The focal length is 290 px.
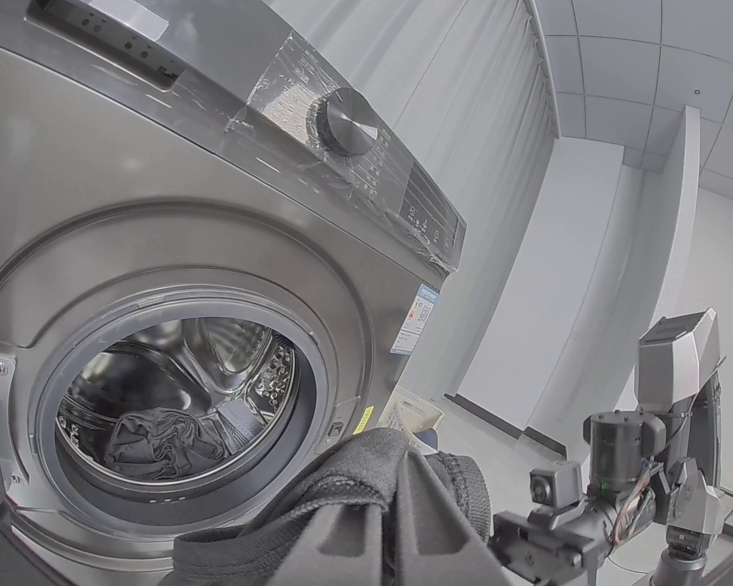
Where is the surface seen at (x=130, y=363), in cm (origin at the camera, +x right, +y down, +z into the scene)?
(-43.6, 12.8, 43.4)

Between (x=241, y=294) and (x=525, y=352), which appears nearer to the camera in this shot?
(x=241, y=294)

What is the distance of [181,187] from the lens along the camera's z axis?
0.167 m

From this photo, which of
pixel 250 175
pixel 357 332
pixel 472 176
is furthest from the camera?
pixel 472 176

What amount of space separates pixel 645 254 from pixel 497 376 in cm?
181.5

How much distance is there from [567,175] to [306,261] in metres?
3.064

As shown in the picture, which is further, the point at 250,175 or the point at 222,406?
the point at 222,406

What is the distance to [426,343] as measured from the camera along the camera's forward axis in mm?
1670

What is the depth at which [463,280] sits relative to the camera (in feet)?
5.712

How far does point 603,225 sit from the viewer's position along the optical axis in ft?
6.784

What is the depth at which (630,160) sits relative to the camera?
2.065 m

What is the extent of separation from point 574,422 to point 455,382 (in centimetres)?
114.1

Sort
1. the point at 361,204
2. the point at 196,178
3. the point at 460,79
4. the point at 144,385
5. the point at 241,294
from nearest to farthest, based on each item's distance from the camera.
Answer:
the point at 196,178 < the point at 241,294 < the point at 361,204 < the point at 144,385 < the point at 460,79

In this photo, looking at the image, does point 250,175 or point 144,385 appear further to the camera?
point 144,385

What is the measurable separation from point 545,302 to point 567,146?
5.493 feet

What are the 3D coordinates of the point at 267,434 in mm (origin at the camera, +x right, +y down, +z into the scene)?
(-151, 214, 398)

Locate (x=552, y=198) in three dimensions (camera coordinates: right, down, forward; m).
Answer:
(1.758, -0.904, 2.330)

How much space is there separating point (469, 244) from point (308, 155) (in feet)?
5.200

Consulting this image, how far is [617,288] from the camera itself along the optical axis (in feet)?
6.567

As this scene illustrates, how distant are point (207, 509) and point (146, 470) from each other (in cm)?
12.3

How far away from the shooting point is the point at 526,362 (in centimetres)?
217.8

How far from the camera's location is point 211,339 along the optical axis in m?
0.517

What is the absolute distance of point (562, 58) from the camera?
1.546 metres
